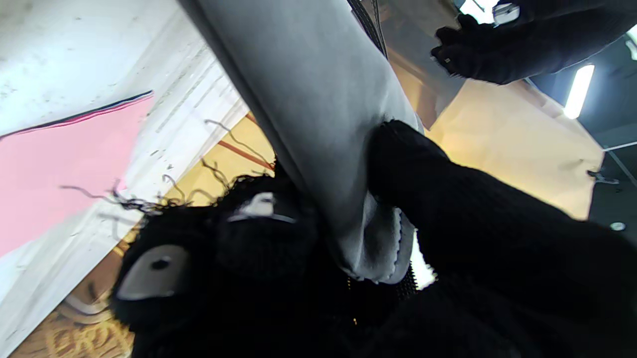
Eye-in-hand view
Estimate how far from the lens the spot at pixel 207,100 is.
36.3 centimetres
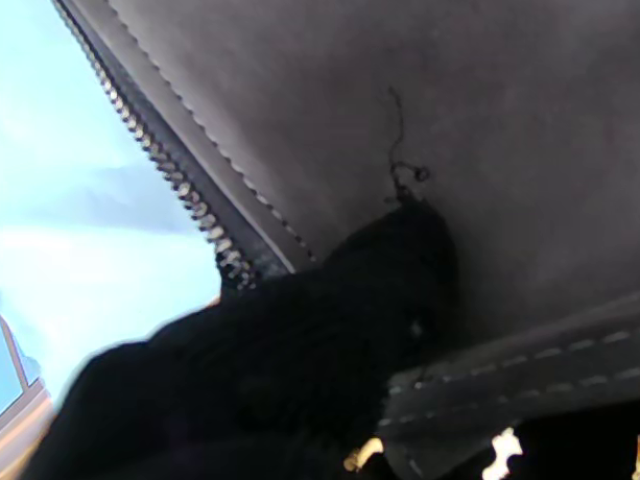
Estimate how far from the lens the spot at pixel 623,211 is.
11.7 centimetres
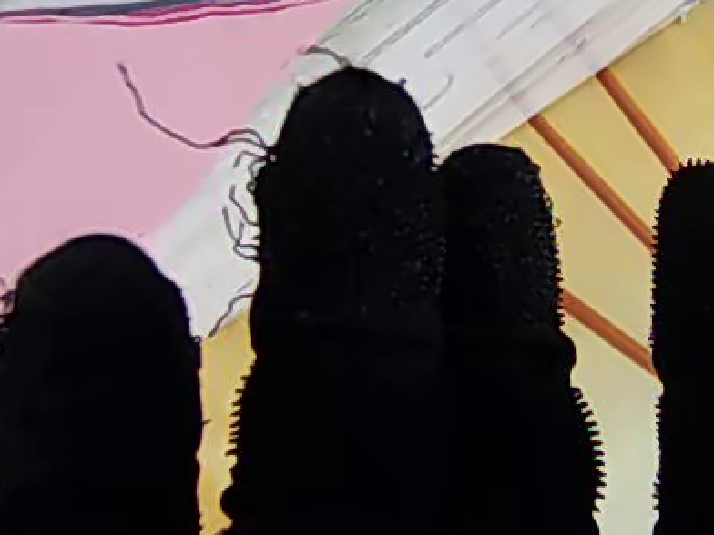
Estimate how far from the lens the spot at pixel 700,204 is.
12.1 centimetres
